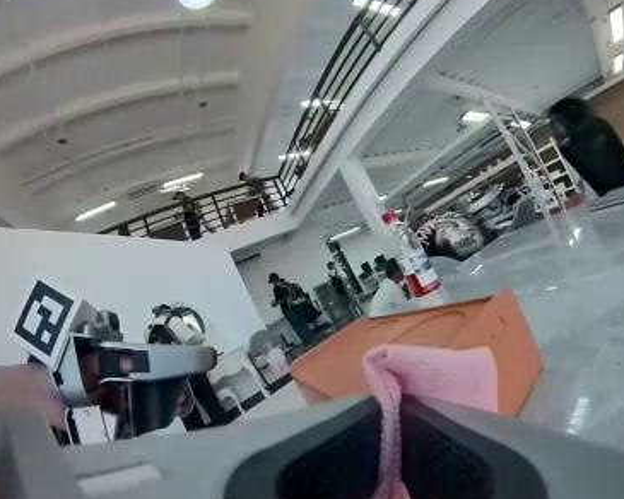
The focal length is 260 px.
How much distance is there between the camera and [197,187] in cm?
614.2

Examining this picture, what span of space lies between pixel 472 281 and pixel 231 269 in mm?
3467

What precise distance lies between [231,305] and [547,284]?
3.544 meters

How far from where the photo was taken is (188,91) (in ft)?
16.227

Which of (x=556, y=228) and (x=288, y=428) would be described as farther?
(x=556, y=228)

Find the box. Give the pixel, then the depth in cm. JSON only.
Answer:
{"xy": [342, 359], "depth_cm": 27.1}

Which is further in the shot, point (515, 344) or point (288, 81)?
point (288, 81)

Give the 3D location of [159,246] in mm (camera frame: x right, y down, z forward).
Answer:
(-2019, -52, 3427)

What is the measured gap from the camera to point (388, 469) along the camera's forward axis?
0.278 ft

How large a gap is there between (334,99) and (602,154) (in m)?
3.663

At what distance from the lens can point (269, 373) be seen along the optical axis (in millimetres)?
3080

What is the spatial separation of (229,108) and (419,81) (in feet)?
15.575

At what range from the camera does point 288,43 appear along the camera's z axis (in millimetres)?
3590

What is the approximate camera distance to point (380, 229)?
348.1 centimetres

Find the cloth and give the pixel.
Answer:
[428,376]

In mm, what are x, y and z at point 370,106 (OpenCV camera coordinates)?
(608, -1721, 2869)

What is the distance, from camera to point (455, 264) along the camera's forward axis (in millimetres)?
953

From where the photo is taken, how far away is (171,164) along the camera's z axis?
588.7 cm

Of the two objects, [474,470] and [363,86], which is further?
[363,86]
